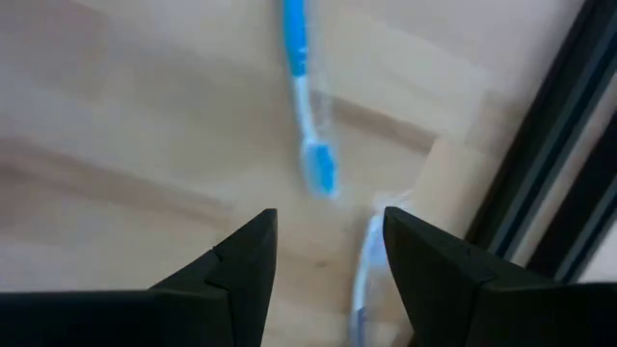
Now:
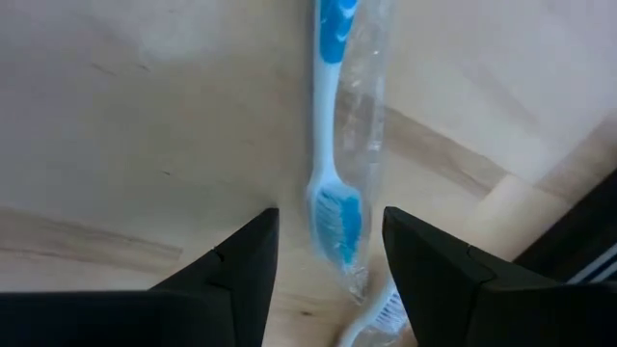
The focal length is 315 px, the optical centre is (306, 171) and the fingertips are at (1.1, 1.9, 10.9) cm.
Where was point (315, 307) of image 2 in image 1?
[328, 257]
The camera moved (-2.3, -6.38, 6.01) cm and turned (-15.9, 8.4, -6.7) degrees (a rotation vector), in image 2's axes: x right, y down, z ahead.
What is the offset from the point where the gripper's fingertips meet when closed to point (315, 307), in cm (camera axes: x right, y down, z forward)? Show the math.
Match in image 1: (328, 257)
Lens distortion: small
Without the rotation = (328, 257) rotated by (15.9, -8.4, 6.7) degrees = (277, 167)
Shift in y = 167 - 307 = -140 px
Pixels from centre = 167 - 171 = -4 px
Depth = (focal length × move down - pixels from centre × move ahead) / shift = (315 × (-6.38) - (-4) × 6.01) / (-140) = (-2009.7 - (-24.04)) / (-140) = -1985.66 / (-140) = 14.2 cm
Right of the camera = (x - centre x) × depth / focal length = (315 - 306) × 14.2 / 315 = 0.4 cm
Down from the camera = (y - centre y) × depth / focal length = (307 - 171) × 14.2 / 315 = 6.1 cm
Offset = (right, down, depth) - fingertips = (0.4, 6.1, 14.2) - (1.1, 1.9, 10.9) = (-0.7, 4.2, 3.3) cm
Between the fingers? no
